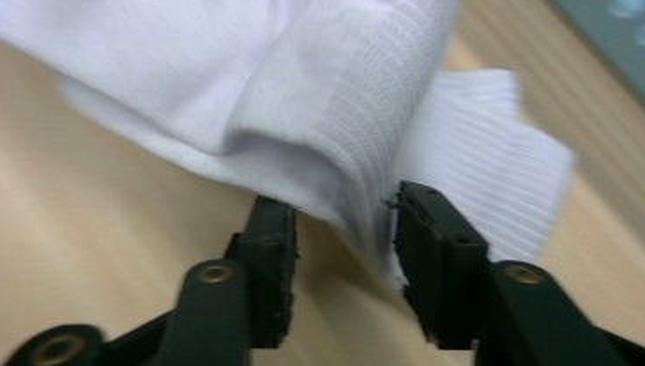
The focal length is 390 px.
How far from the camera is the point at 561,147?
14.6 centimetres

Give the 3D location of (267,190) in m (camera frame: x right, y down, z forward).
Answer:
(-0.014, 0.002, 0.097)

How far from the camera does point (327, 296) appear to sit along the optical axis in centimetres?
12.5

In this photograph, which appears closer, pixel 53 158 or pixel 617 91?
pixel 53 158

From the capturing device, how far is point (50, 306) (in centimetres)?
11.1

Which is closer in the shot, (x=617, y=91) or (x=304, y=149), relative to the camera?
(x=304, y=149)

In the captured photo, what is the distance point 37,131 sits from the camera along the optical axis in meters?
0.120

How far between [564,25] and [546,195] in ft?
0.276

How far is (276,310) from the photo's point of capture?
0.236 feet

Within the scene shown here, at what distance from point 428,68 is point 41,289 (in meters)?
0.127

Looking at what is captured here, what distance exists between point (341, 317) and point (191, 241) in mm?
54

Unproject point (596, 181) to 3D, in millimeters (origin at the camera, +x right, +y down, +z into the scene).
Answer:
(107, -1, 151)

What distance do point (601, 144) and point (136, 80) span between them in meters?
0.170

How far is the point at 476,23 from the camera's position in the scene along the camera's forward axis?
157mm

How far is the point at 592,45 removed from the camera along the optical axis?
16.1 centimetres

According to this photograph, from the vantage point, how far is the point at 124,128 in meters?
0.122

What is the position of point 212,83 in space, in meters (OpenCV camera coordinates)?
(-0.030, -0.027, 0.104)

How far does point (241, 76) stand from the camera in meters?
0.106

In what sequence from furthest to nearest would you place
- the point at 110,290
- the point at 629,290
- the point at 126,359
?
the point at 629,290, the point at 110,290, the point at 126,359

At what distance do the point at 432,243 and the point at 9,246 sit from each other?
0.122 metres

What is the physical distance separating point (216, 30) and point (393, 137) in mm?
57

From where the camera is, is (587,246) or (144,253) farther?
(587,246)

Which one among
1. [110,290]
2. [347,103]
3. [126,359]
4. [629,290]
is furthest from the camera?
[629,290]
